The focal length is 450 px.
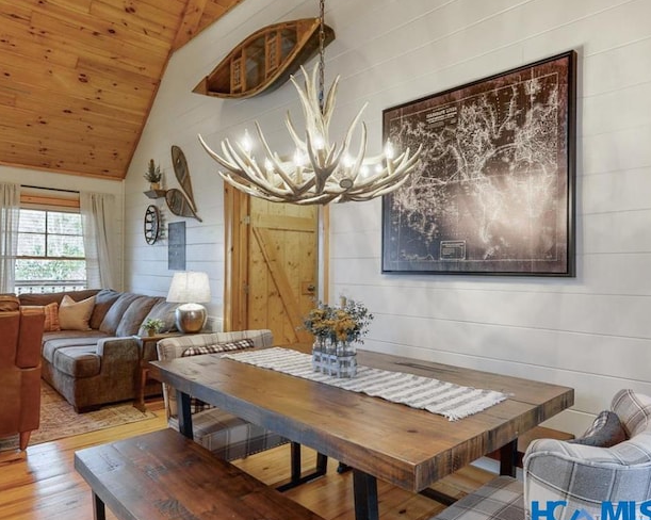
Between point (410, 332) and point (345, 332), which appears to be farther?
point (410, 332)

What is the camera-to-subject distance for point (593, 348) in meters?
2.08

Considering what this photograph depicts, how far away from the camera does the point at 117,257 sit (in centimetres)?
646

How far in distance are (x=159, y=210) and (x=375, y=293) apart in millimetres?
3506

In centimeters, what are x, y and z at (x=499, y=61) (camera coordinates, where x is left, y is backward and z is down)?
(-93, -242, -106)

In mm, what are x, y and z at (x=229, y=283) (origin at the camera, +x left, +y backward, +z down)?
(896, -4227, 224)

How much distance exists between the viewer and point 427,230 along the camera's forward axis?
271cm

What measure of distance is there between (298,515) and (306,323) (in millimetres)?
755

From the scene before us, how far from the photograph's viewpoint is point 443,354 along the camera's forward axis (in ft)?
8.70

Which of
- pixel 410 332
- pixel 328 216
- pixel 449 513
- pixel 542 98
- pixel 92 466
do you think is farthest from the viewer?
pixel 328 216

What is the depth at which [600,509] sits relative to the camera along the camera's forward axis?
0.92 m

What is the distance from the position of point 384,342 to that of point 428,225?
842 millimetres

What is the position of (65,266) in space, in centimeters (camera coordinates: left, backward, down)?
(352, -610, 9)

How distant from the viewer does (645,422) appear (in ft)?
3.81

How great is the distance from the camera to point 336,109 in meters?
3.35

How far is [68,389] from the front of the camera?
12.7ft

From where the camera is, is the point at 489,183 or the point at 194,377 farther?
the point at 489,183

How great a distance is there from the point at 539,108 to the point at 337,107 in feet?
4.99

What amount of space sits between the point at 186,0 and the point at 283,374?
4425mm

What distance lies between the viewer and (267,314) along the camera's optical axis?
4.48 meters

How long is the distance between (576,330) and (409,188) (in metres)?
1.22

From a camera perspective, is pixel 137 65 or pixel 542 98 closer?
pixel 542 98

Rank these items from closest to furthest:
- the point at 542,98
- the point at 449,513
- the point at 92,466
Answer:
1. the point at 449,513
2. the point at 92,466
3. the point at 542,98
